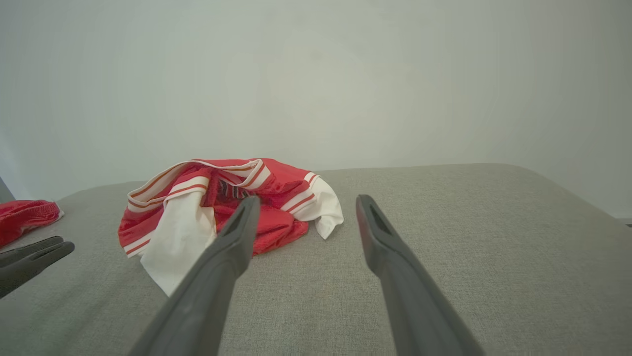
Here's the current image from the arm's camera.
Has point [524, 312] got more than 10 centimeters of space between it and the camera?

yes

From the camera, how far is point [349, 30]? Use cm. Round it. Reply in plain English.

The camera sees point [349, 30] at a depth of 56 centimeters.

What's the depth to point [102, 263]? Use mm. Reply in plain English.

The camera sees point [102, 263] at a depth of 290 millimeters.

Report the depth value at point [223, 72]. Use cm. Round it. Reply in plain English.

Seen from the camera, point [223, 72] lies at a depth of 64 centimeters.

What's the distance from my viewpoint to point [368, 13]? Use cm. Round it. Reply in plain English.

The camera is separated from point [368, 13] by 55 centimeters.

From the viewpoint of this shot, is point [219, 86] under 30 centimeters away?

no

